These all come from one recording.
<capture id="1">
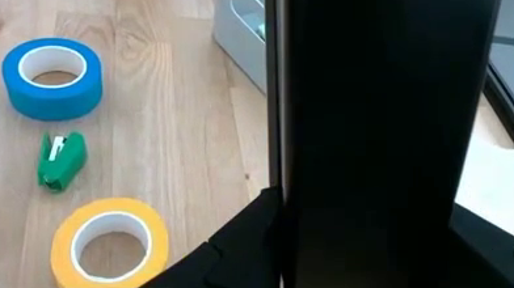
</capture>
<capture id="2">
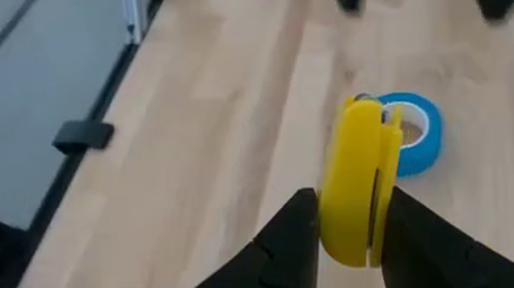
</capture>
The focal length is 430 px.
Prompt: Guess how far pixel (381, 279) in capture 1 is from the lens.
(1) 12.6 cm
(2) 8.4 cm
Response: (2)

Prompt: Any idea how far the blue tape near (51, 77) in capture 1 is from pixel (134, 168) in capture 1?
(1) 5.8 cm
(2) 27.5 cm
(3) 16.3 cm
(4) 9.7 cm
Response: (4)

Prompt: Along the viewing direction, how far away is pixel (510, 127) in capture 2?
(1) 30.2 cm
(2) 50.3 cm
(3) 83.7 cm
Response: (1)

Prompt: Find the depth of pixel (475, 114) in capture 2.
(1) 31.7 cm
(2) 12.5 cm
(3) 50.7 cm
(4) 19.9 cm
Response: (1)

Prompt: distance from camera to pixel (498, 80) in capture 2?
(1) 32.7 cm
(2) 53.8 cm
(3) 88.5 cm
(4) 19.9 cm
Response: (1)

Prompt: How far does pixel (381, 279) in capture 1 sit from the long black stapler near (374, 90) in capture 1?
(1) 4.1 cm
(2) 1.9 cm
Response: (1)

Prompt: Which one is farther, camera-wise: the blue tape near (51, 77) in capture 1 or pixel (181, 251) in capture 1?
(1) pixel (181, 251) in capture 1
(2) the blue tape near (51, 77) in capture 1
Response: (2)

